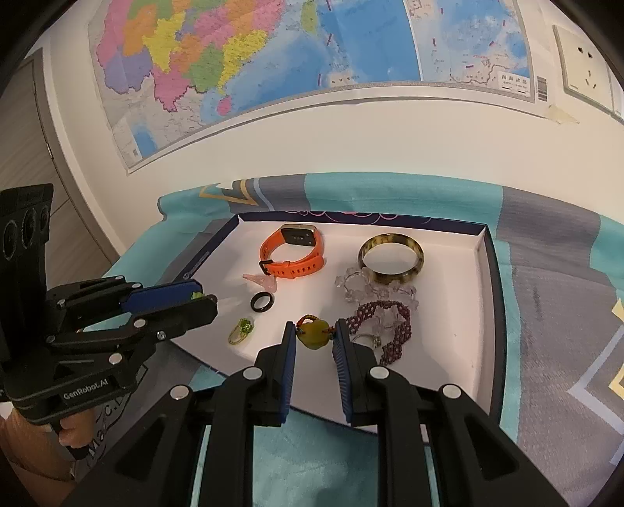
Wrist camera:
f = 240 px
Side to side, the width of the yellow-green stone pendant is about 20 mm.
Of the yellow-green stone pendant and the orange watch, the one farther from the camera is the orange watch.
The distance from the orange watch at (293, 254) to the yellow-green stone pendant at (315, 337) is 150 mm.
